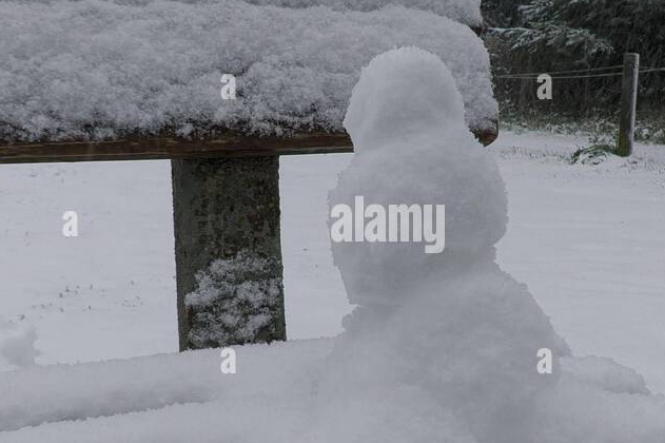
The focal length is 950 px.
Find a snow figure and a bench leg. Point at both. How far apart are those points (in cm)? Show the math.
Snow figure: at (438, 272), depth ≈ 70.1 cm
Bench leg: at (228, 252), depth ≈ 108.5 cm
Gap across the image ≈ 22.1 cm
Depth gap = 108.5 - 70.1 = 38.4 cm
Straight-line distance = sqrt(gap across the image^2 + depth gap^2) = sqrt(22.1^2 + 38.4^2) = 44.3 cm
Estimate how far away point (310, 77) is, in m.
0.918
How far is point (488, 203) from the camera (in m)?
0.696
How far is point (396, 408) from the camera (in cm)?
67.1
